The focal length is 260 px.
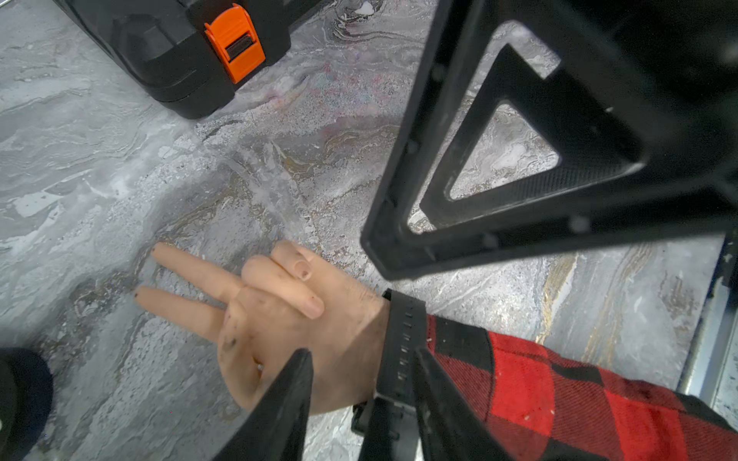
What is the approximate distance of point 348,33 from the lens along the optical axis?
27.7cm

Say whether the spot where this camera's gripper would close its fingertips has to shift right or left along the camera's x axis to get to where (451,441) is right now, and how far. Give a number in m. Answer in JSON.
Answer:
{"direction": "right", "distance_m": 0.021}

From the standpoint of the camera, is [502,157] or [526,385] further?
[502,157]

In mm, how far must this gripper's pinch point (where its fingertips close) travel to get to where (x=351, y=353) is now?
50

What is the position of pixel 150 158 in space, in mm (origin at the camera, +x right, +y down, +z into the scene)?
(-188, -50, 228)

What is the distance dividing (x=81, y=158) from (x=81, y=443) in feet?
0.68

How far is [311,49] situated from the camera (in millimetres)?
269

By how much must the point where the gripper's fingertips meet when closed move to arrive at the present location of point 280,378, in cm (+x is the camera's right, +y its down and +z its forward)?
(-2.5, -0.5, -1.7)

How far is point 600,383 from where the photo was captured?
0.455 ft

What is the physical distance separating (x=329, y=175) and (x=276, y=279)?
0.359 feet

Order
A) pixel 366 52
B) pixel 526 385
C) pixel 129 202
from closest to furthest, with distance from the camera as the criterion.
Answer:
pixel 526 385 < pixel 129 202 < pixel 366 52

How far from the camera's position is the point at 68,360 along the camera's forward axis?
0.599ft

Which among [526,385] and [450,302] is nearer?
[526,385]

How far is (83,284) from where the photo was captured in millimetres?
197

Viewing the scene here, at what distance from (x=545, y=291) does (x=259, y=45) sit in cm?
30.7

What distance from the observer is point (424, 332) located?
13.7 cm

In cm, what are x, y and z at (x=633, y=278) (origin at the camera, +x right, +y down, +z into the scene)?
(22.0, 4.6, 21.0)

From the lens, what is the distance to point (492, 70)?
112 mm

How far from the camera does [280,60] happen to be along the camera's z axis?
264mm

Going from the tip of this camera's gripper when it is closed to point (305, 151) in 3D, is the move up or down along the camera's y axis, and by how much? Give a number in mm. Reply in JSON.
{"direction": "up", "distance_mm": 107}

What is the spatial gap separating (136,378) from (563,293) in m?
0.32

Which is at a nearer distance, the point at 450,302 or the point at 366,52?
the point at 450,302

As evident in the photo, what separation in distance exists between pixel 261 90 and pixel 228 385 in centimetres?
23.2

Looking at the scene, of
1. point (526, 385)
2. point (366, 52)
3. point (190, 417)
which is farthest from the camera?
point (366, 52)

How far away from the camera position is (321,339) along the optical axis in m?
0.14

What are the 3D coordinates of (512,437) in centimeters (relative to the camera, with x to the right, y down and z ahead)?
(7.1, 9.8, 12.3)

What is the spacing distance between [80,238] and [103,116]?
0.11 m
